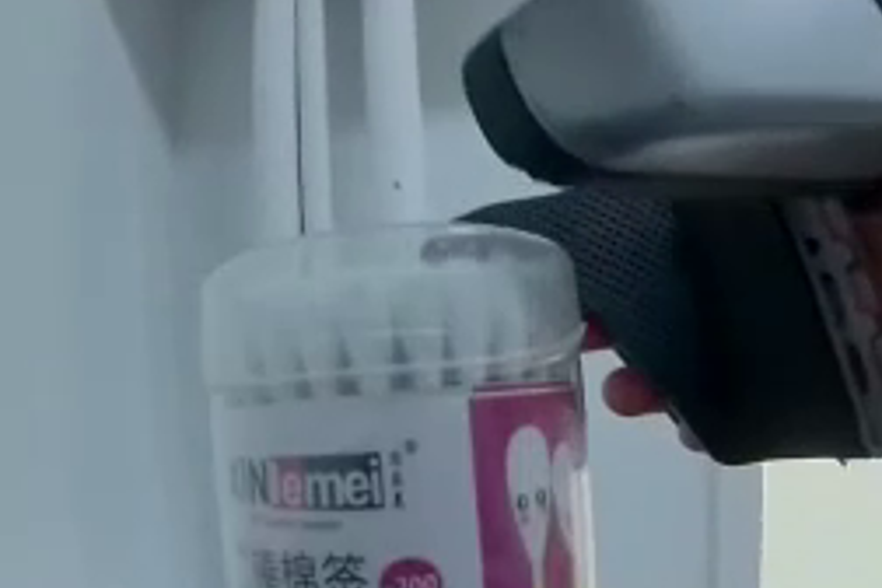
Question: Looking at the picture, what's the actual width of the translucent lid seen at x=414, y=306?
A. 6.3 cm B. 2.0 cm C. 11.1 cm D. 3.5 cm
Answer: B. 2.0 cm

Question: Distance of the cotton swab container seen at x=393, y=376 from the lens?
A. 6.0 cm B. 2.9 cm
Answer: A. 6.0 cm

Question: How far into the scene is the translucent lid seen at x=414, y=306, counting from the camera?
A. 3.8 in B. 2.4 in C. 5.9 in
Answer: B. 2.4 in

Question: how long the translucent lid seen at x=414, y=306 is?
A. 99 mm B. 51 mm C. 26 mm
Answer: B. 51 mm

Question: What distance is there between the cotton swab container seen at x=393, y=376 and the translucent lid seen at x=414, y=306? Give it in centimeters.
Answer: 0.8 cm

